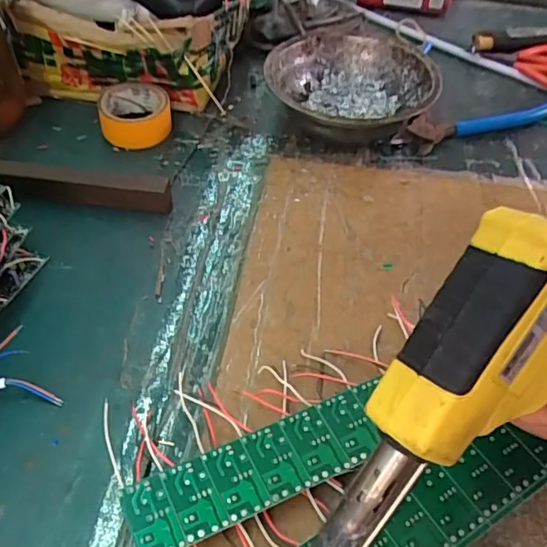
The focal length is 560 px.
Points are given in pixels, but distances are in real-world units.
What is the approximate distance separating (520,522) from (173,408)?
173 millimetres

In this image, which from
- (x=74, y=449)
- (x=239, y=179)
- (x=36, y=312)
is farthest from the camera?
(x=239, y=179)

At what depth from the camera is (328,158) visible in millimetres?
430

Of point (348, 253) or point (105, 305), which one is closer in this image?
point (105, 305)

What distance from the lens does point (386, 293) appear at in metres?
0.344

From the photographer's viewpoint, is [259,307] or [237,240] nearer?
[259,307]

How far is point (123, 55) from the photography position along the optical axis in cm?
42.9

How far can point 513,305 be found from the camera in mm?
167

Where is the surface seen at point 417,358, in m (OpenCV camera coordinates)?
(0.045, 0.027, 0.178)

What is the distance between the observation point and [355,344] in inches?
12.50

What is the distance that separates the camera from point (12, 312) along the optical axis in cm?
32.4

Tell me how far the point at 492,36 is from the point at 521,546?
45.4 centimetres

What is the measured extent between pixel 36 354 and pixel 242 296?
122 mm

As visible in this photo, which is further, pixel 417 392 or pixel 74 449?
pixel 74 449

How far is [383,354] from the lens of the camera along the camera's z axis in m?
0.316

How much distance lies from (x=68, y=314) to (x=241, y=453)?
14.0cm

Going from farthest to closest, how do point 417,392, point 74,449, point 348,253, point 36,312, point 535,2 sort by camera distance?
point 535,2, point 348,253, point 36,312, point 74,449, point 417,392

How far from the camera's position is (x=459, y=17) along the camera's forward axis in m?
0.597

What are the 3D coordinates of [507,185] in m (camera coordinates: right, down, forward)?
(0.166, -0.061, 0.421)

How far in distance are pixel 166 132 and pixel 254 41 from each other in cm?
14.5

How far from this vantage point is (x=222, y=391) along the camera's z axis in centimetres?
29.3

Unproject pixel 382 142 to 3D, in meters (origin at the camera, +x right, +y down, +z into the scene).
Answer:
(0.082, -0.099, 0.446)

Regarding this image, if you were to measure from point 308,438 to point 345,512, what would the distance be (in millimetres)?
82
